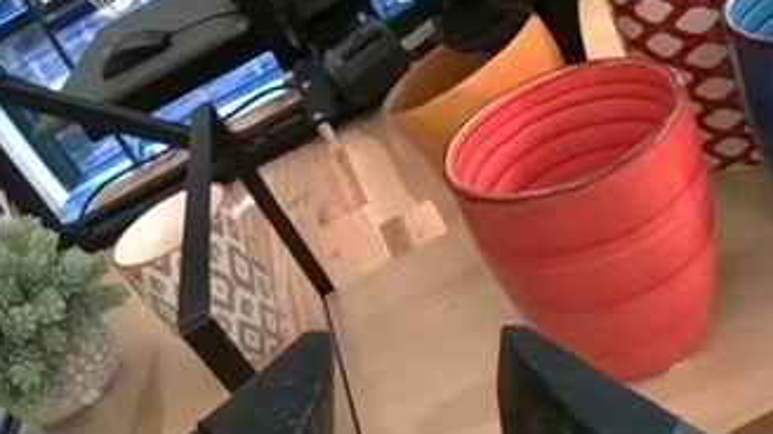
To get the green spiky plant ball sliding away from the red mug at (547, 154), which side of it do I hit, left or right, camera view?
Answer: right
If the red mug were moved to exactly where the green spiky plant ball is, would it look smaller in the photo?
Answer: yes
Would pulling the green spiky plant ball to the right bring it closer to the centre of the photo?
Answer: yes
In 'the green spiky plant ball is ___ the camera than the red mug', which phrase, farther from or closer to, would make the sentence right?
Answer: farther from
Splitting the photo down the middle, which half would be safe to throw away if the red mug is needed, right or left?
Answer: left
